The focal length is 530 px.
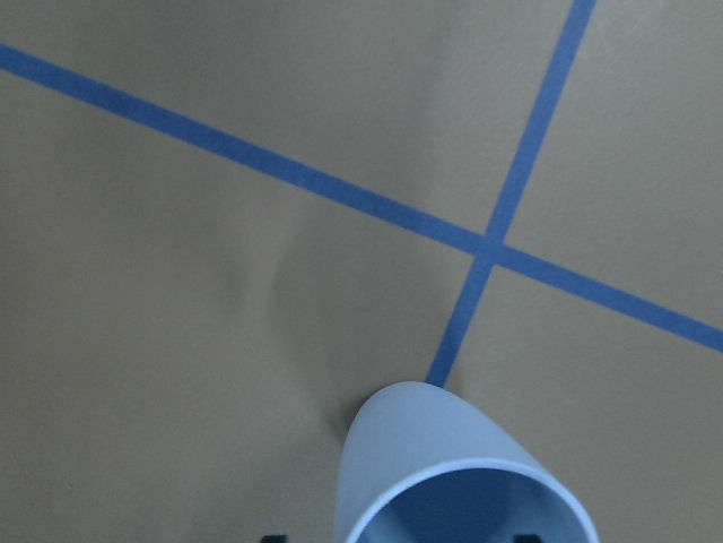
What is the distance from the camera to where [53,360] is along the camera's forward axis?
0.252 m

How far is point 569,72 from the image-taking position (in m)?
0.261

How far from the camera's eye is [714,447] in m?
0.293

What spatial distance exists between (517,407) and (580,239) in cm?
9.4

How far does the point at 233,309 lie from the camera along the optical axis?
258 millimetres

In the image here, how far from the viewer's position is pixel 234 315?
0.846 feet

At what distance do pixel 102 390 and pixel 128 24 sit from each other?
173mm

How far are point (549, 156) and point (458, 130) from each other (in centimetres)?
4.9

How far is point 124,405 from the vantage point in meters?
0.258

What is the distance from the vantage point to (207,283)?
25.5 centimetres

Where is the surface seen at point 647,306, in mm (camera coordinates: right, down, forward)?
(151, 17, 277)

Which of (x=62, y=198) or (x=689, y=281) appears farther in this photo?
(x=689, y=281)

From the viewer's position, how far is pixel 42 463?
0.257 meters

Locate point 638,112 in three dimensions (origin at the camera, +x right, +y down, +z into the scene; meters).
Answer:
(0.141, -0.082, 0.267)

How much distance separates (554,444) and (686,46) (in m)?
0.216

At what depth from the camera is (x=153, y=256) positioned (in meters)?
0.251

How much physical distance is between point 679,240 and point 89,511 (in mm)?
333

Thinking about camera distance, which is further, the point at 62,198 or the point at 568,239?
the point at 568,239

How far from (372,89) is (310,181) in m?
0.053

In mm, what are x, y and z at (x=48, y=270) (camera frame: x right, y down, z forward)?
(-148, -2, 248)

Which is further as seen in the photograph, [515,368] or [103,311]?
[515,368]
